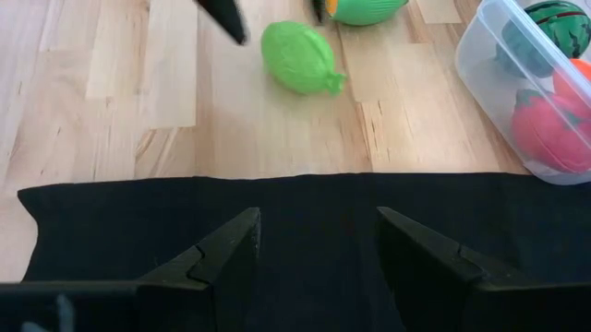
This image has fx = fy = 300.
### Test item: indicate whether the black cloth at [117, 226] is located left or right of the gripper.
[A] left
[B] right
A

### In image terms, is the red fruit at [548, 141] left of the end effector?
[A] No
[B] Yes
A

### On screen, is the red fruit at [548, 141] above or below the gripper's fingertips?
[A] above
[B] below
A

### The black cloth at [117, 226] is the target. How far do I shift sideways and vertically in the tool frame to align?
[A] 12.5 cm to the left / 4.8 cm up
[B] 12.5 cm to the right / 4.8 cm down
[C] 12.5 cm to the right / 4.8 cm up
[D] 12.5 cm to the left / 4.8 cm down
D

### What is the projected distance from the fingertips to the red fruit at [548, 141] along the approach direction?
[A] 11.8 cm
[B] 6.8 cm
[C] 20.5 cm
A

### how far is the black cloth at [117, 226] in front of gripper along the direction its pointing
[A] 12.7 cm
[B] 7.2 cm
B

